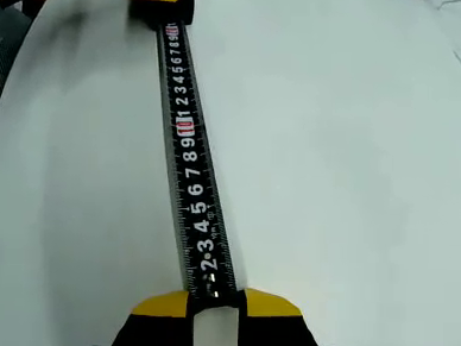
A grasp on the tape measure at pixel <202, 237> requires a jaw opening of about 2 cm.
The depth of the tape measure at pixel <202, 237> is 12 cm.
